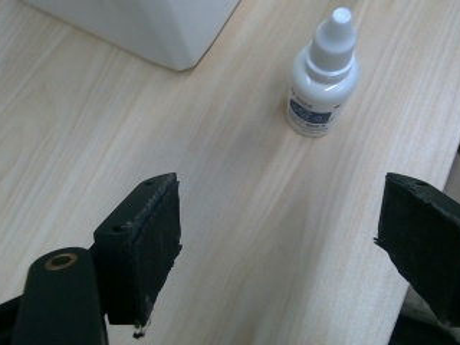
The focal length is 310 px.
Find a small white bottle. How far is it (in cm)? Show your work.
Pixel: (325, 68)
Edges: (296, 57), (354, 86)
Size in pixels = sqrt((354 - 296)**2 + (86 - 57)**2) = 65 px
Physical size ~ 2.9 cm
Distance = focal length * physical size / size in pixels = 310 * 2.9 / 65 = 13.8 cm
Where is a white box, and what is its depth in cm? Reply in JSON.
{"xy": [167, 30], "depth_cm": 15.3}
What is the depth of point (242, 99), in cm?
19.4
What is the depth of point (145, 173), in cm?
18.7
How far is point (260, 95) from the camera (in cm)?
19.4
